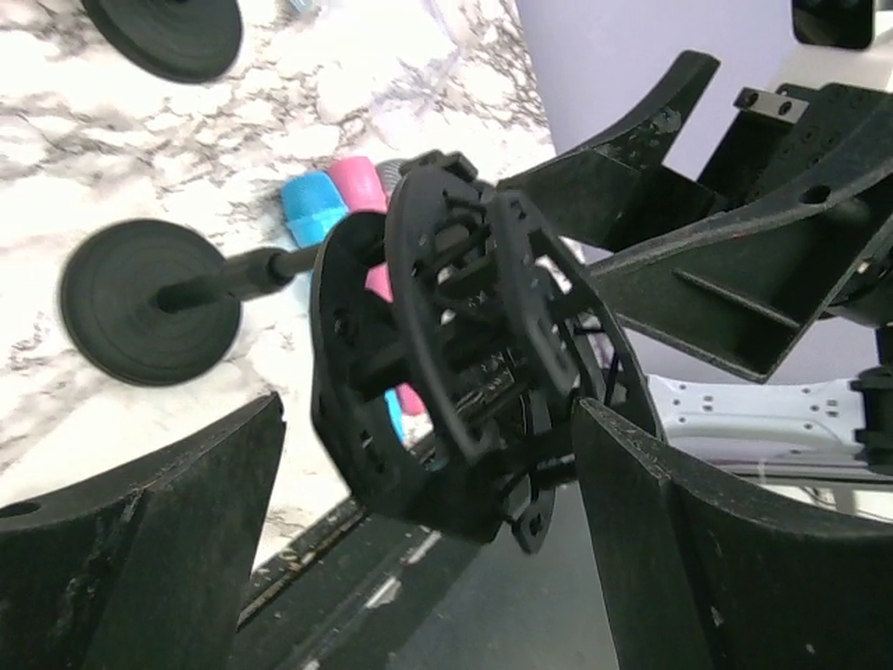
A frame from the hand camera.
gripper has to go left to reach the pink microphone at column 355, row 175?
Yes.

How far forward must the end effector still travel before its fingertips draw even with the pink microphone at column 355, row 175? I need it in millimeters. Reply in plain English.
Along the tool axis, the pink microphone at column 355, row 175 sits beyond the tool tip by 315 millimeters.

